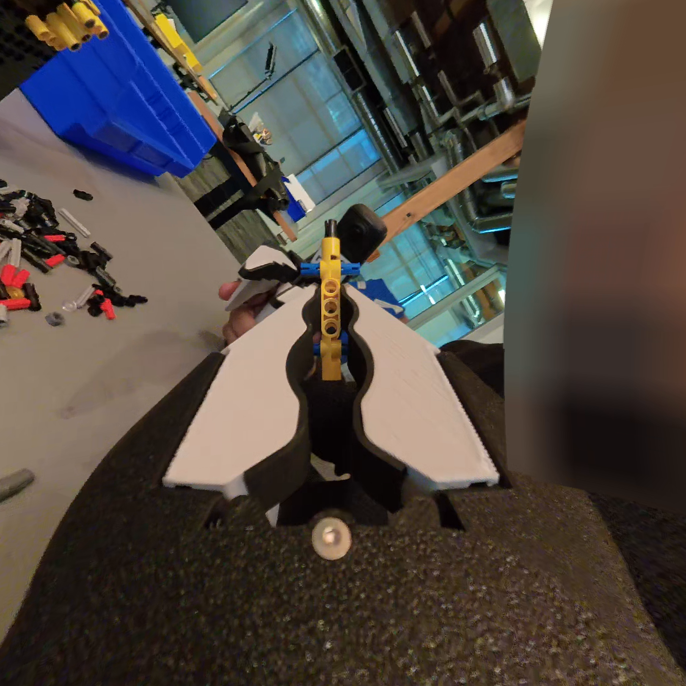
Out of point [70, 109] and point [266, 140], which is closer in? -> Point [70, 109].
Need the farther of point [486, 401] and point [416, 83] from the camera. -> Point [416, 83].
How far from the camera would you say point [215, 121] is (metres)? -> Around 1.42 m.
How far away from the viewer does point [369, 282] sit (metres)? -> Around 2.46 m.
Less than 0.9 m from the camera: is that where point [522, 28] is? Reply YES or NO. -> NO.
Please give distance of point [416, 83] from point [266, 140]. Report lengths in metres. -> Around 2.65 m.
